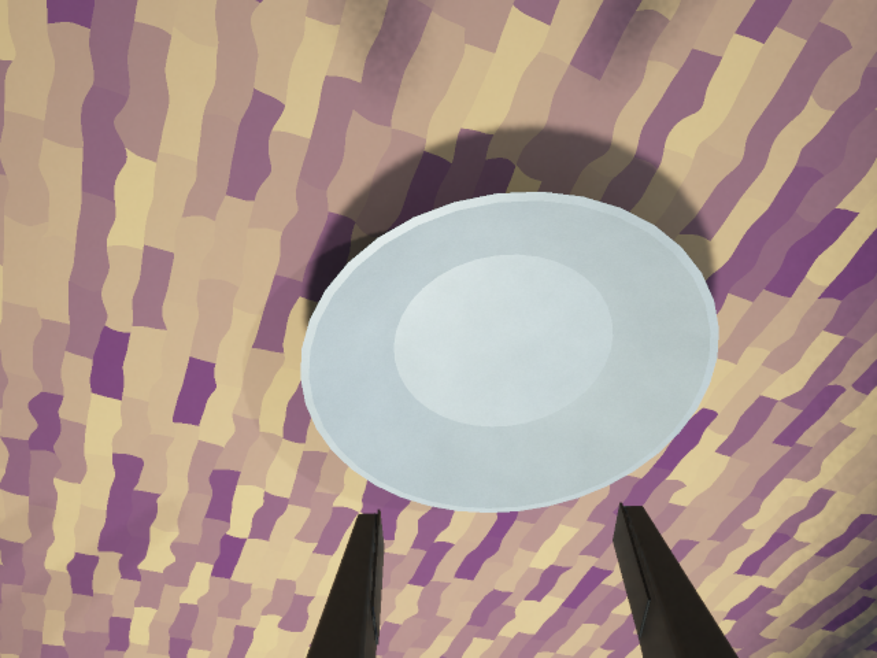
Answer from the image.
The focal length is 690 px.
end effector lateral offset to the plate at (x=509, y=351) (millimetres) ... right 16
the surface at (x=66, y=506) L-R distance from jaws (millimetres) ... left 184
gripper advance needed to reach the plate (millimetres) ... 119
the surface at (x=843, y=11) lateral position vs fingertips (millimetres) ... right 108
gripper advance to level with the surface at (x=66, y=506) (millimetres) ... 120
